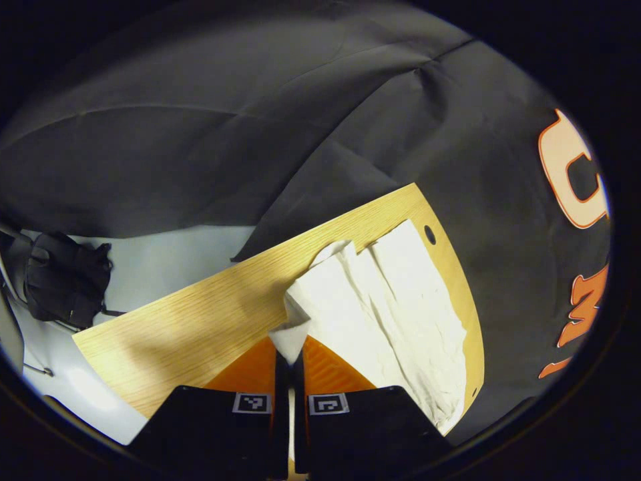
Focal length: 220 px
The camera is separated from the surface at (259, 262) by 183 mm.
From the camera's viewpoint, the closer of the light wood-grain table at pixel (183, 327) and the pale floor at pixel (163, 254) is the light wood-grain table.
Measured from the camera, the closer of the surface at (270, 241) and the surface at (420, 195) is the surface at (420, 195).
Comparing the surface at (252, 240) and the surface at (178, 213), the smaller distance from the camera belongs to the surface at (178, 213).
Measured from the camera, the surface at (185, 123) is 291 mm away.
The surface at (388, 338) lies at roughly 248 mm from the camera.
